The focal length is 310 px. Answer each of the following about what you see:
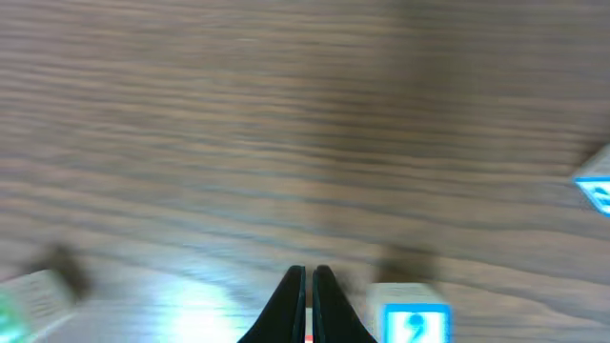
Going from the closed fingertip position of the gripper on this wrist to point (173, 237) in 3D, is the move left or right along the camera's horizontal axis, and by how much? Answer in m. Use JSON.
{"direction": "left", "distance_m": 0.074}

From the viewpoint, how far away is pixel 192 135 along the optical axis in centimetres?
17.6

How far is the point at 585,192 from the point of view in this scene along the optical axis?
17.4cm

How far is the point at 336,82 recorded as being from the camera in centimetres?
17.7

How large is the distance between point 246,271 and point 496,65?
18.5 cm

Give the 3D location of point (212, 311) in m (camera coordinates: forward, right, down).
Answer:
(0.173, -0.054, 0.078)

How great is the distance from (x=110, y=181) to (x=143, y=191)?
2.0 cm

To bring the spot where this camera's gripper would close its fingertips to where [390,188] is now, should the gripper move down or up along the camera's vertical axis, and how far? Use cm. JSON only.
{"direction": "up", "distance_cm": 2.5}

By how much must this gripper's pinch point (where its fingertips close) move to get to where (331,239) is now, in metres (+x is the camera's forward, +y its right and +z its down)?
(0.079, 0.014, 0.004)

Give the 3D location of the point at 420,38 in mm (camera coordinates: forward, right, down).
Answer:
(178, 65, -77)

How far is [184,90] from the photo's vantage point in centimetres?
17.6

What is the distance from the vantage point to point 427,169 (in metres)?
0.175

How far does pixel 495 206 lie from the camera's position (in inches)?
6.88

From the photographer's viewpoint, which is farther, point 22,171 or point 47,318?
point 22,171

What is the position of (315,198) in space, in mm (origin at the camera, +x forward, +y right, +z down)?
(175, 4, 15)

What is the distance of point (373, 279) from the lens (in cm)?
17.3

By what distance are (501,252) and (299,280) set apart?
0.481 ft

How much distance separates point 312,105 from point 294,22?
0.162 feet

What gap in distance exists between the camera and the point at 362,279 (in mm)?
173

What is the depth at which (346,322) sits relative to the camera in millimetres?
61

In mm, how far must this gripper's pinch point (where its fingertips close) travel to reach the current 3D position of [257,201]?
86

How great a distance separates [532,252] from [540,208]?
0.025 metres

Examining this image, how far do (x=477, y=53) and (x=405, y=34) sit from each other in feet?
0.141

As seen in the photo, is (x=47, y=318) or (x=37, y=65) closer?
(x=47, y=318)
